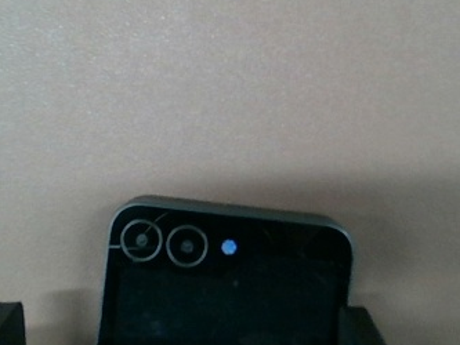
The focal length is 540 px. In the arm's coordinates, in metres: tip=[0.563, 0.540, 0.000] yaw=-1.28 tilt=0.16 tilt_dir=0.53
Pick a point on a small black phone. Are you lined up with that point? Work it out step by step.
Small black phone: pixel (227, 344)
Spot straight below the gripper: (186, 319)
Offset right in the picture ~ 0.013 m
Offset up in the picture ~ -0.005 m
Picture right, in the arm's axes = (cos(yaw), sin(yaw)) = (cos(-1.28), sin(-1.28)) = (0.287, -0.958)
Picture up, in the arm's axes = (-sin(yaw), cos(yaw)) = (0.958, 0.287)
Move = offset right * picture right + offset up * picture up = 0.013 * (0.287, -0.958) + (-0.005) * (0.958, 0.287) = (-0.001, -0.014) m
Goal = tip + move = (0.563, 0.540) + (-0.001, -0.014) = (0.562, 0.526) m
Distance to move = sqrt((-0.001)**2 + (-0.014)**2) = 0.014 m
Lined up (within 0.02 m)? 0.014 < 0.02, so yes
